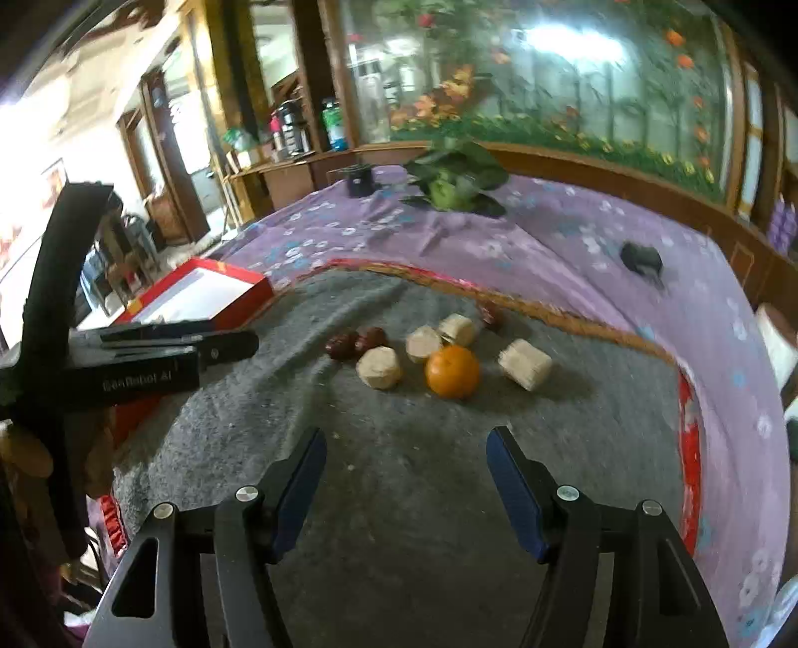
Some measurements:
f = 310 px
Operator: Width across the orange at <453, 368>, please.
[a] 0.016m
[b] 0.034m
Robot: [b]
Operator: What is the distance between the camera and the pale beige fruit at <422, 343>?
[a] 1.496m
[b] 0.789m
[c] 0.416m
[d] 0.220m
Robot: [d]
